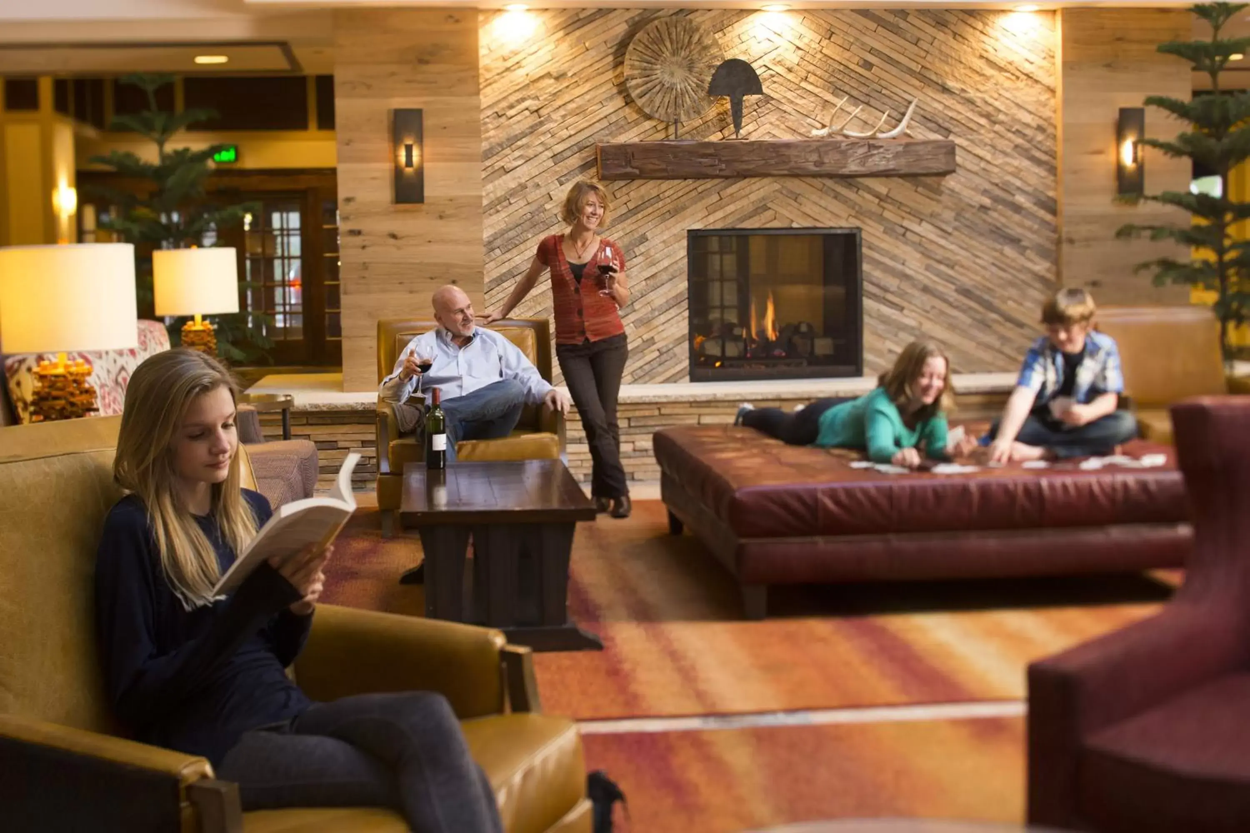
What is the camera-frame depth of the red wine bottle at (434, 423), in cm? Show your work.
Edges: (436, 386), (436, 469)
Actual size across the line of sight ≈ 26.6 cm
Size in the image = 469 − 386 = 83 px
Focal length ≈ 1460 px
Distance = focal length × actual size ÷ size in the image = 1460 × 26.6 ÷ 83 = 467.9 cm
